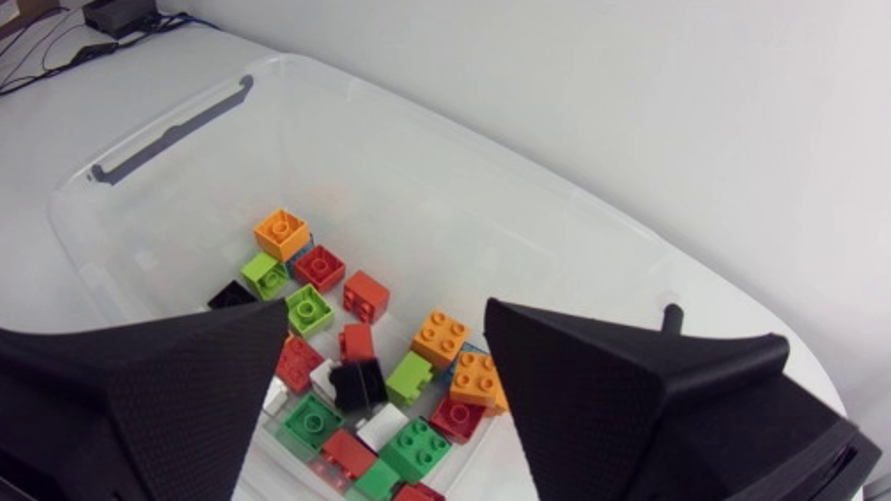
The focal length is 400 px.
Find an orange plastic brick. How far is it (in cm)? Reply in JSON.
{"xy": [440, 337], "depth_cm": 26.8}
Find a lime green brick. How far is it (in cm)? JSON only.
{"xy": [310, 312], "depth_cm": 30.2}
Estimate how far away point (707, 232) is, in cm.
38.6
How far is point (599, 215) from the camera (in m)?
0.181
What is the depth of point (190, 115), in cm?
21.9
